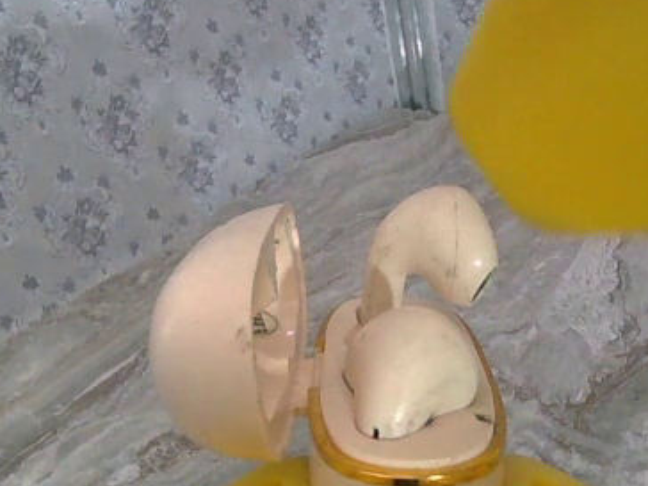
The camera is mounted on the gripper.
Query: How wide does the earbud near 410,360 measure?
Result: 14 millimetres.
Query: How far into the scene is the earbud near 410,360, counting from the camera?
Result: 74 millimetres.
